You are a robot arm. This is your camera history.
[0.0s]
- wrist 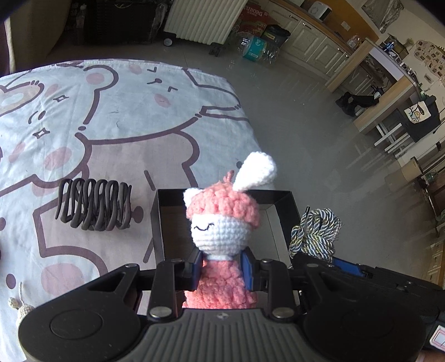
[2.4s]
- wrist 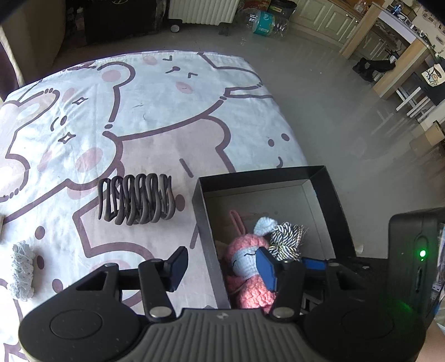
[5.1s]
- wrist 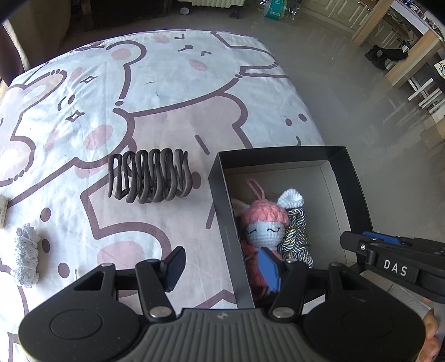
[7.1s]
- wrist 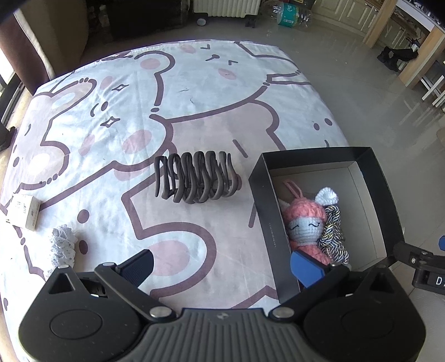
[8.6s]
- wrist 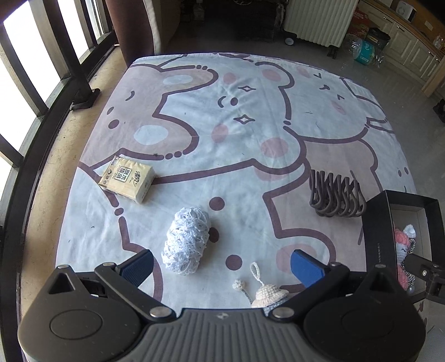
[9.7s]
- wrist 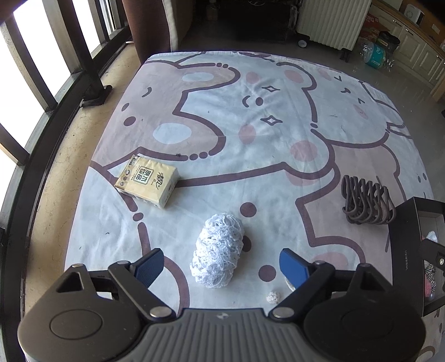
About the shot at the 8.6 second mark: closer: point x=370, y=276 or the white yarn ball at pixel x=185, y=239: Point x=370, y=276.
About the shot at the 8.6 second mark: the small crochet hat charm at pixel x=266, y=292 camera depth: 0.22 meters.
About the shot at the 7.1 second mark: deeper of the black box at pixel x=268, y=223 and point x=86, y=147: Point x=86, y=147.
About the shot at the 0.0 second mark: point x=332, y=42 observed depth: 1.34 meters.
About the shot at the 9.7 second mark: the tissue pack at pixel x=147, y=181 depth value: 0.25 meters.
